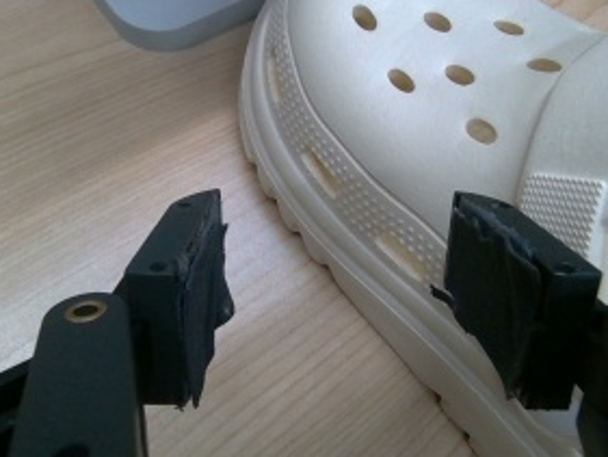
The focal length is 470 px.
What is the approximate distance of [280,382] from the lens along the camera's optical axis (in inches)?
6.29

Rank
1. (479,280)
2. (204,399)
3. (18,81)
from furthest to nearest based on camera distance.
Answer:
(18,81) > (204,399) > (479,280)

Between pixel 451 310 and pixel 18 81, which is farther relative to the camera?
pixel 18 81

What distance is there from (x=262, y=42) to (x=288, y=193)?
2.19 inches

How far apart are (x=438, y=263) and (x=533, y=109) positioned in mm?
46

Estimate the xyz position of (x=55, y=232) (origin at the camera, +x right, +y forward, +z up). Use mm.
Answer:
(-88, 163, -2)

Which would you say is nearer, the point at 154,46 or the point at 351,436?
the point at 351,436

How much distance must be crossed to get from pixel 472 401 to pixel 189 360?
0.093 metres

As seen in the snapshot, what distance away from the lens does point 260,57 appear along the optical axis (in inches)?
6.55

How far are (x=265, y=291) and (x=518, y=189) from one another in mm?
93

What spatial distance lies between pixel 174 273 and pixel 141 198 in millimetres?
110

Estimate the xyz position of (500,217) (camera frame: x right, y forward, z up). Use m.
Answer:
(0.037, 0.090, 0.002)

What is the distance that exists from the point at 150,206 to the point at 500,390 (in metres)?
0.129

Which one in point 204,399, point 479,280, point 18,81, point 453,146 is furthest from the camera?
point 18,81

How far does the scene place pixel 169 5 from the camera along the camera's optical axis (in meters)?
0.194

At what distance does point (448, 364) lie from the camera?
14.0cm

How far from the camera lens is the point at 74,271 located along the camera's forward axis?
0.524 feet

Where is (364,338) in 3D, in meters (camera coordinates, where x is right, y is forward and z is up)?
(0.022, 0.170, -0.040)

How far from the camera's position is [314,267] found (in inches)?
6.93

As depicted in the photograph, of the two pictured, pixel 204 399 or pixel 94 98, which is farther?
pixel 94 98

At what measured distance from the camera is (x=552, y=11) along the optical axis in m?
0.146

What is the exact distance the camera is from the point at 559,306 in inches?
2.84

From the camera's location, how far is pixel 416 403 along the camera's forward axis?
165mm
